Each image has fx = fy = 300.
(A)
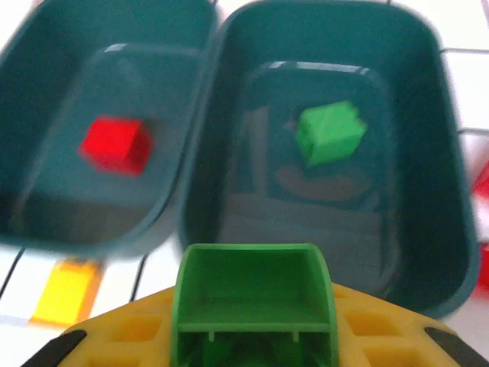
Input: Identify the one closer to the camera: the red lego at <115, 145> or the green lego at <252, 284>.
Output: green lego
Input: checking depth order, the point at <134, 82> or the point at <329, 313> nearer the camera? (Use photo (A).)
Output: point at <329, 313>
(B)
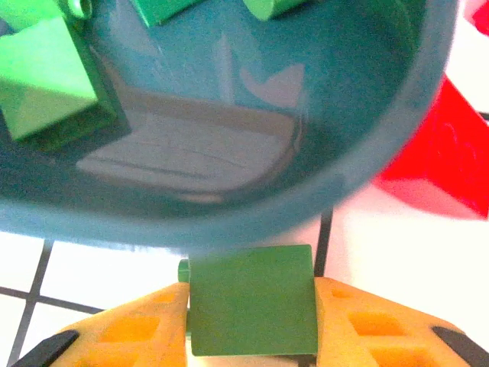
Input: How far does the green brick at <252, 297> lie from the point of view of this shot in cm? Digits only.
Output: 8.5
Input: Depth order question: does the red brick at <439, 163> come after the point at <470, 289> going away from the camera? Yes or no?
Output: no
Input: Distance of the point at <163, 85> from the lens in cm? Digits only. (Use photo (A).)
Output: 29.6
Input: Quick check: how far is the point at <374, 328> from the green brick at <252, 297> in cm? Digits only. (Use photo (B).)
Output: 3.2
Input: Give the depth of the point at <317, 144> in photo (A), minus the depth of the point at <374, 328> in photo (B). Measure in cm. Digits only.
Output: 15.0
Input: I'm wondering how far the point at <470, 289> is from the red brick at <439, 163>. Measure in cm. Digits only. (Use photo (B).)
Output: 5.3
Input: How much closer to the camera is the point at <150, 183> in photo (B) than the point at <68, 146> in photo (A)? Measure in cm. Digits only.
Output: 15.8
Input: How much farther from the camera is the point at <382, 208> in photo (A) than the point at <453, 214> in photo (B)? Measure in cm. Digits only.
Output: 12.6
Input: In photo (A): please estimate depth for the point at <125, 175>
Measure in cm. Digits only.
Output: 25.5
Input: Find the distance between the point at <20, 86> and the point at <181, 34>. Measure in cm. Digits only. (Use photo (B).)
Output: 6.1
